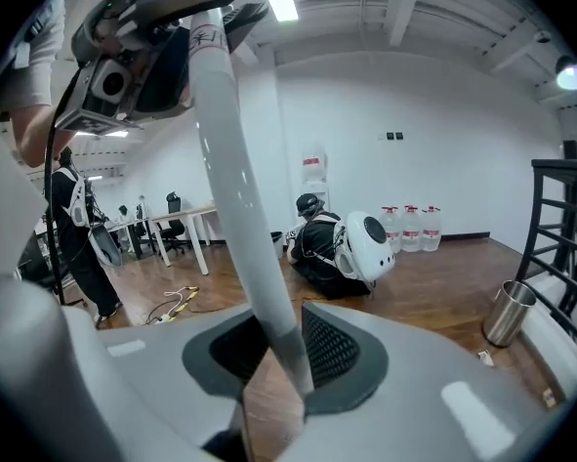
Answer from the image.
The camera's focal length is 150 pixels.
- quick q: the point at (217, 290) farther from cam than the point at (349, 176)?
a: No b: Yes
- a
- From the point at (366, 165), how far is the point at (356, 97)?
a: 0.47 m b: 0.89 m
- b
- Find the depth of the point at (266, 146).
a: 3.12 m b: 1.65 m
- b
